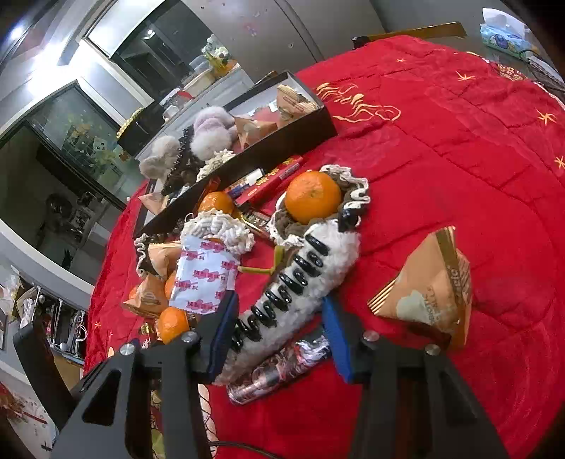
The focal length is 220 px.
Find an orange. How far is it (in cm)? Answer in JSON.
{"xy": [313, 195], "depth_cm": 13.5}
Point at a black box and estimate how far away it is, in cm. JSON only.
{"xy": [301, 136], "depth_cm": 19.4}
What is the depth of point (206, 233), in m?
0.167
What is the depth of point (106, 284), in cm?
36.4
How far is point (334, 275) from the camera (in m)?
0.105
